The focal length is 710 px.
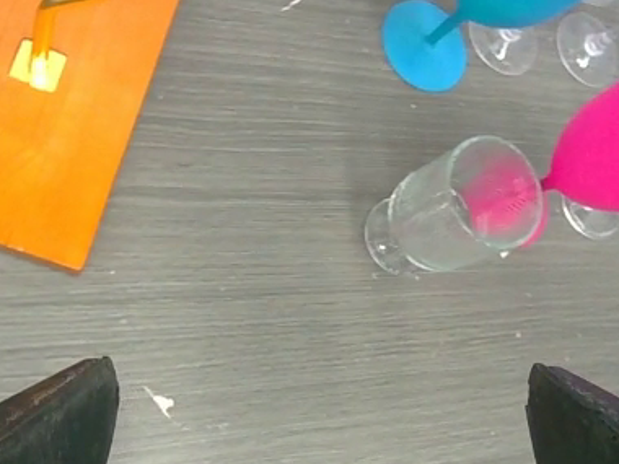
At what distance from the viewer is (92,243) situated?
0.419 metres

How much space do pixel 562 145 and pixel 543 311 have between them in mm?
146

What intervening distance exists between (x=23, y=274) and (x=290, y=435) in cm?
18.5

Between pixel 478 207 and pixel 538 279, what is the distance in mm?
144

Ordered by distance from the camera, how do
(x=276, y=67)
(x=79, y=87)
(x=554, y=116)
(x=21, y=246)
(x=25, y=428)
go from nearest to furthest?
(x=25, y=428), (x=21, y=246), (x=79, y=87), (x=276, y=67), (x=554, y=116)

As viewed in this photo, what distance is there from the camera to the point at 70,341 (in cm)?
40.1

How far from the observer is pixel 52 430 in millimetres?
115

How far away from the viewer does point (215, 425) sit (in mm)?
420

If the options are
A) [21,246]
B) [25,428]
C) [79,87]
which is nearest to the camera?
[25,428]

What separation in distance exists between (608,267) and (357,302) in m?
0.237

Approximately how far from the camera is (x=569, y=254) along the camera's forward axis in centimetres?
56.1

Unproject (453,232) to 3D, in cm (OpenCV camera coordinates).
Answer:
(8.2, 0.0, 40.0)

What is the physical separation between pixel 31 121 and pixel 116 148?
4.7cm

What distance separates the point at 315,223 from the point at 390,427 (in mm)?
146

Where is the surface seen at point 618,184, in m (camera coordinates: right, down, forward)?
(0.182, -0.028, 0.412)

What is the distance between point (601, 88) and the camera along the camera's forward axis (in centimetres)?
61.8

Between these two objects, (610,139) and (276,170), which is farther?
(276,170)

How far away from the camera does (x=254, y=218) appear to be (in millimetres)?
462

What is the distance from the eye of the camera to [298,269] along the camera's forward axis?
0.466 metres

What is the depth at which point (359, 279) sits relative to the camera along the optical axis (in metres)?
0.481

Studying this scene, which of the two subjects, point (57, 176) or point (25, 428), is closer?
point (25, 428)

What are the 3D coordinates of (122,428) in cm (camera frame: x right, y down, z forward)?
(-10.7, 11.3, 40.0)

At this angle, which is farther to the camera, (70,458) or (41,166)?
(41,166)
